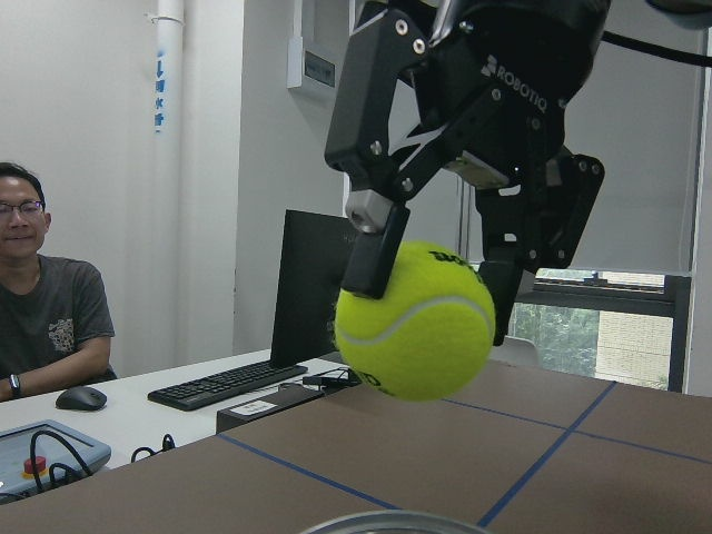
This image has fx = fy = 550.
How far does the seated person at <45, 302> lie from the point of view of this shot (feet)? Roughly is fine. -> 5ft
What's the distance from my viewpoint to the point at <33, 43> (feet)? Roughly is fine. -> 7ft
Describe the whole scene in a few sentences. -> A black Robotiq gripper reaches down from the top of the view, holding a bright tennis ball over a brown surface with blue lines. Behind it, a white desk holds a monitor, a keyboard, a mouse and a device with a red button. A man in glasses and a dark grey T-shirt sits on the left, and a window with a lowered blind is on the right.
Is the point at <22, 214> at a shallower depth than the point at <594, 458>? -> no
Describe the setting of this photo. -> It is an indoor room with pale walls, a white desk, and a brown surface marked with blue lines near a window.
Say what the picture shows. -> A black robotic gripper holds a yellow-green tennis ball above a brown surface while a man sits at a desk on the left.
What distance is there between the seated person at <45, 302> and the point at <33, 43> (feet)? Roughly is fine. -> 4ft
